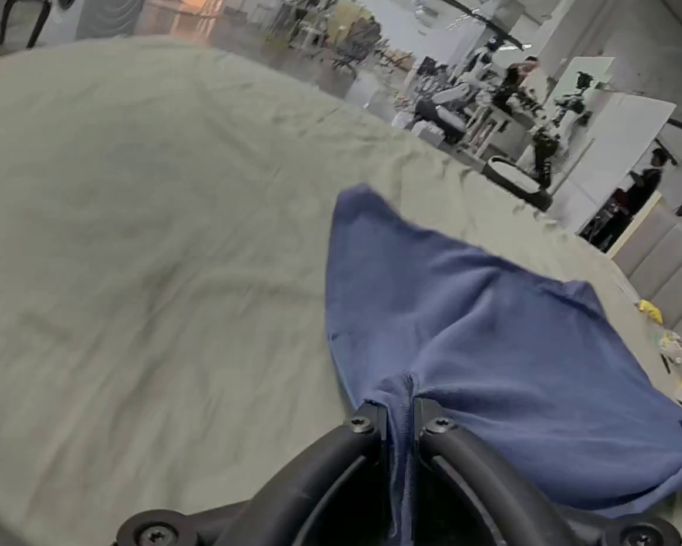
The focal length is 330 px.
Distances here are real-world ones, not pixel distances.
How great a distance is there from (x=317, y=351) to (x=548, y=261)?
26.08 inches

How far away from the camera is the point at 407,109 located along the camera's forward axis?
413.6cm

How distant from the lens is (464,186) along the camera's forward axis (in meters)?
0.824

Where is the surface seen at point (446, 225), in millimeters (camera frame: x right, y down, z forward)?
(181, -81, 552)

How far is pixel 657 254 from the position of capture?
0.888 meters

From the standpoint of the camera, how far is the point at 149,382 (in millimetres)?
190

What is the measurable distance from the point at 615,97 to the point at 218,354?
434.6cm

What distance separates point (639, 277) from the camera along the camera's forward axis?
95.0cm

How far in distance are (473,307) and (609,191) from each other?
9.648 ft

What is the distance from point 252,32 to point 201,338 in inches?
245.72

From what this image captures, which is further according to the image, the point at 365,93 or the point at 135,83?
the point at 365,93

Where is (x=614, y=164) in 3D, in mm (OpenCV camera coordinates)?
(2469, -994, 2246)

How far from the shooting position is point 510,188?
263.8 centimetres

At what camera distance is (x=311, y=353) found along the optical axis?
25.6cm

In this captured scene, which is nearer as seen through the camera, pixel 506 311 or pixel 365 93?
pixel 506 311

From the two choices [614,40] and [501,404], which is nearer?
[501,404]

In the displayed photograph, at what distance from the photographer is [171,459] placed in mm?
162

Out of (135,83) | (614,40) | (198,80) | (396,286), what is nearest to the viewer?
(396,286)

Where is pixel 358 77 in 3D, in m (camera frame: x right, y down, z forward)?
(0.179, -3.193, 4.892)

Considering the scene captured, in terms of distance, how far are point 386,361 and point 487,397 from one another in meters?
0.091

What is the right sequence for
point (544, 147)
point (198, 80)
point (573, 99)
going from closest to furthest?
point (198, 80)
point (573, 99)
point (544, 147)

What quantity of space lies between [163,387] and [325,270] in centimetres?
18.9

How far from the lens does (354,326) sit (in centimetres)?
28.9
